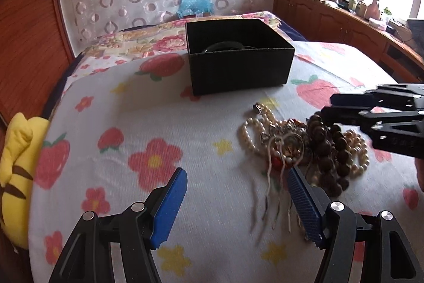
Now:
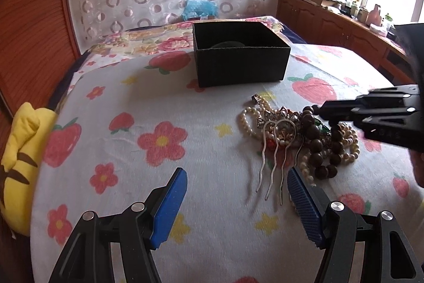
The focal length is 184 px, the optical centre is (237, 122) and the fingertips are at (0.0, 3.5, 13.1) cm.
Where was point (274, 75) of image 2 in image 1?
[277, 79]
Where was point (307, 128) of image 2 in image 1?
[317, 145]
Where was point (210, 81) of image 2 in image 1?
[206, 88]
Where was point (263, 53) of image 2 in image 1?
[265, 55]
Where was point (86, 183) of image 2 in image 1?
[78, 209]
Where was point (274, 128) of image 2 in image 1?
[279, 144]
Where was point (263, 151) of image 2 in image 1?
[268, 172]
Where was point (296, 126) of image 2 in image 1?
[304, 140]
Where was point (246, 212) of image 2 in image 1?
[252, 242]
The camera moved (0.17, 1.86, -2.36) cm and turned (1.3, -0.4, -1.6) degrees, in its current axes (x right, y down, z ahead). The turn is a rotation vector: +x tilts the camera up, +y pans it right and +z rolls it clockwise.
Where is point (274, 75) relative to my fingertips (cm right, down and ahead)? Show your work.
In image 1: (277, 79)
Lens distortion: small
Corrected for the turn = (277, 79) rotated by (-1.3, 0.4, 1.6) degrees = (279, 84)
Disparity in y = 84 - 75 = 9 px, too small to triangulate
Estimated depth ≈ 26.0 cm
Right of the camera ≈ 5.4 cm
Down from the camera ≈ -6.9 cm
Offset = (right, down, depth) - fingertips = (5.4, -6.9, 26.0) - (0.0, 3.5, 13.1) = (5.4, -10.4, 12.9) cm
Between the fingers? no
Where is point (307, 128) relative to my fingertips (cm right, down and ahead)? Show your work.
In image 1: (317, 145)
Lens distortion: small
Corrected for the turn = (317, 145) rotated by (-1.3, 0.4, 1.6) degrees = (318, 152)
Disparity in y = 152 - 128 = 24 px
Pixels from centre = 152 - 122 = 30 px
Depth = (focal length · move down - pixels from centre · move ahead) / disparity = (184 · 1.86 - 30 · (-2.36)) / 24 = (342.24 - (-70.8)) / 24 = 413.04 / 24 = 17.2 cm
Right of the camera ≈ 6.8 cm
Down from the camera ≈ 0.6 cm
Offset = (right, down, depth) - fingertips = (6.8, 0.6, 17.2) - (0.0, 3.5, 13.1) = (6.8, -2.9, 4.1) cm
Between the fingers? no
